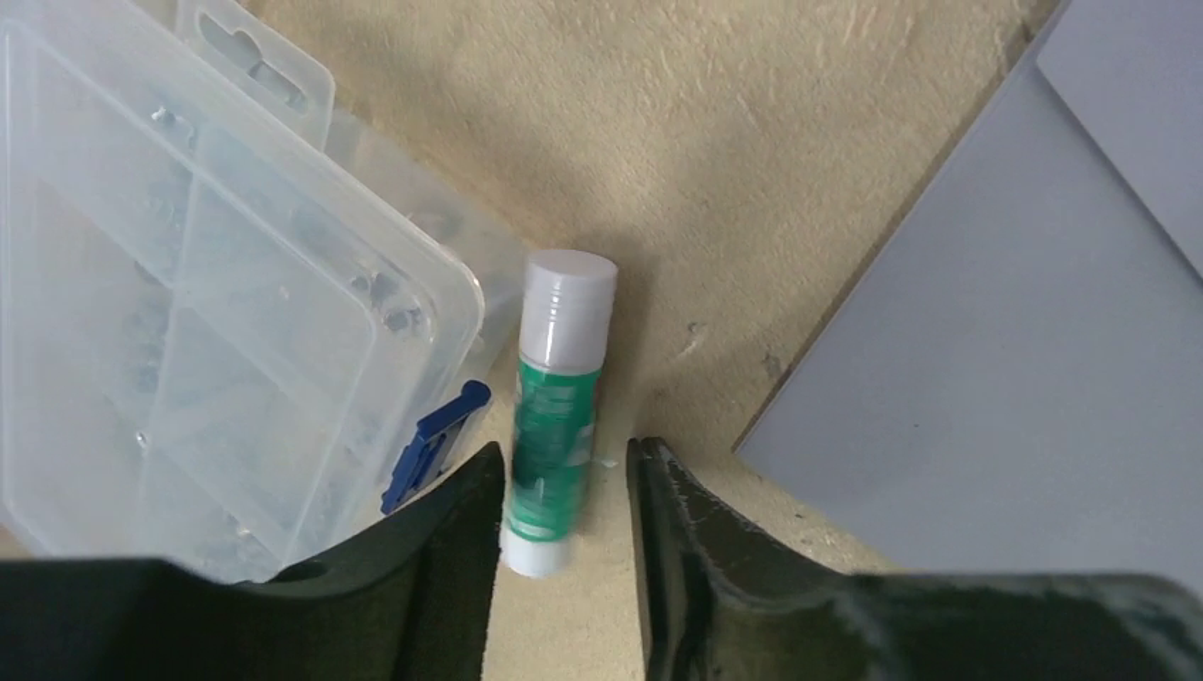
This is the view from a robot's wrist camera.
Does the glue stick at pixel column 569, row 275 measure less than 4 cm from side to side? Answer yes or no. yes
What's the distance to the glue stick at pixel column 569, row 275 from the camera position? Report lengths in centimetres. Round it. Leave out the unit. 12
